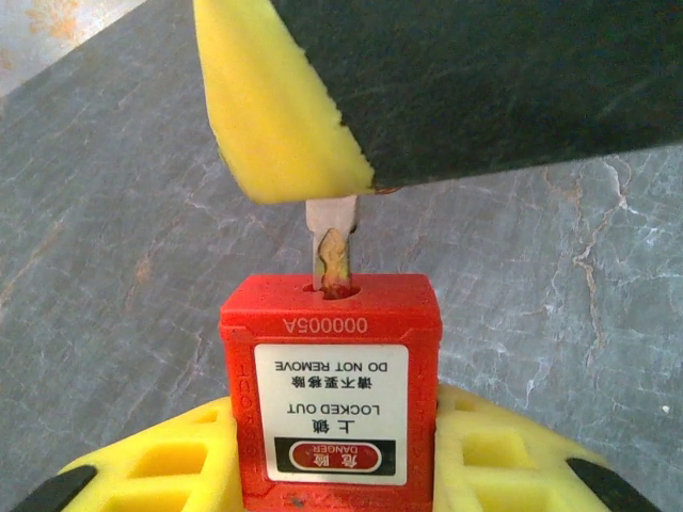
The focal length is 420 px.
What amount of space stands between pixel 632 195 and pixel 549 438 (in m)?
0.236

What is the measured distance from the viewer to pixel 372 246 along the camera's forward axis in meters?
0.264

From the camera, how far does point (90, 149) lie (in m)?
0.376

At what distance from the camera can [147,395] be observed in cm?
24.3

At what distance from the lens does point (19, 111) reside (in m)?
0.436

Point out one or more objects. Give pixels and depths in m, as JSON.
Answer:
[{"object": "padlock", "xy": [332, 394], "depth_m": 0.072}, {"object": "key", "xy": [332, 251], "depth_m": 0.074}]

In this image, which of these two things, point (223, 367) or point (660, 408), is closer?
point (660, 408)

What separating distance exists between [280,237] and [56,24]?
0.409 m

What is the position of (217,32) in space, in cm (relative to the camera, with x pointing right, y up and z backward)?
(-1.4, 2.6, -4.9)

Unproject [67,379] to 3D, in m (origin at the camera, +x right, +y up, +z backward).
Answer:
(-0.168, -0.076, -0.260)

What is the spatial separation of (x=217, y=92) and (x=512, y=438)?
0.071 meters

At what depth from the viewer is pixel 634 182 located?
24.9 centimetres

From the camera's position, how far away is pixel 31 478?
0.232 m

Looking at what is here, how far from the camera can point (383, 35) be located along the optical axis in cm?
3.9

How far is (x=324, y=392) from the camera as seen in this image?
0.236 ft

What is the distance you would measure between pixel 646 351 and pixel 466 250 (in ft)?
0.329

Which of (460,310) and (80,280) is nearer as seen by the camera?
(460,310)

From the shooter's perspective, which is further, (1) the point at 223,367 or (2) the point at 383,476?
(1) the point at 223,367
